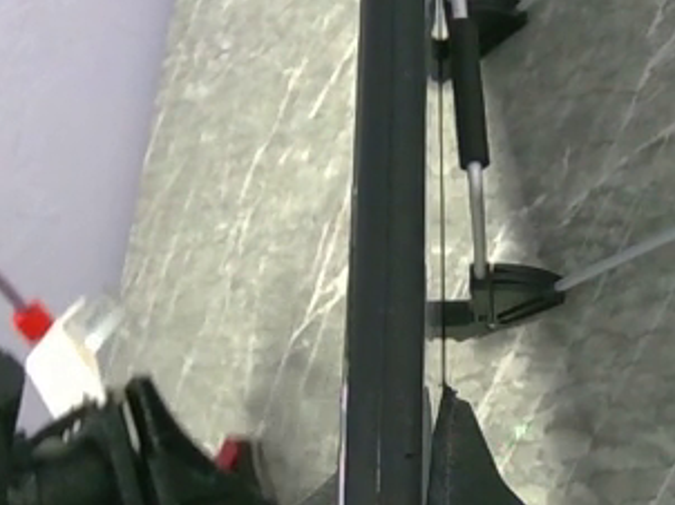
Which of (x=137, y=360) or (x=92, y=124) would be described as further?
(x=92, y=124)

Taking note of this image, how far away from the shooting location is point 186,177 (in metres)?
0.77

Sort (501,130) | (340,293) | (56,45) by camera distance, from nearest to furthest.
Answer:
1. (501,130)
2. (340,293)
3. (56,45)

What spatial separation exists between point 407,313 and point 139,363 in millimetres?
729

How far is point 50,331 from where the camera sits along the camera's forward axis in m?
0.53

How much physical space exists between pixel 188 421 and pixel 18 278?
0.26 metres

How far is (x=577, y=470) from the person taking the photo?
354 millimetres

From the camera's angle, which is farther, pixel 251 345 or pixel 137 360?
pixel 137 360

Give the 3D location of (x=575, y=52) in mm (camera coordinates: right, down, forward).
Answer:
(110, -93, 402)

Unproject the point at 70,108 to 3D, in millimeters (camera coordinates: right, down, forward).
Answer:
(-244, -132, 861)

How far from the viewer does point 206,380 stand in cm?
67.2

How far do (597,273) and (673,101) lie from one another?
7.8 centimetres

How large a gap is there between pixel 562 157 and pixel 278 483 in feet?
0.94

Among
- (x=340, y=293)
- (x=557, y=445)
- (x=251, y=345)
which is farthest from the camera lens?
(x=251, y=345)

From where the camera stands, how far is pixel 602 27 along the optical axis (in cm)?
39.0

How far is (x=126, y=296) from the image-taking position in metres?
0.85

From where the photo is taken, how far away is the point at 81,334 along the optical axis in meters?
0.52

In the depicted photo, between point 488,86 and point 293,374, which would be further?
point 293,374

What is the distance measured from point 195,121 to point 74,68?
160mm

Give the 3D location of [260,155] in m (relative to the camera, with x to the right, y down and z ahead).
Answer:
(-0.054, -0.070, 0.659)

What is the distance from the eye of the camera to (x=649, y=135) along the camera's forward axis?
35.5 centimetres

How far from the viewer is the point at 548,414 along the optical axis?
1.226 ft

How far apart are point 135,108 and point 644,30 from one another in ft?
2.02
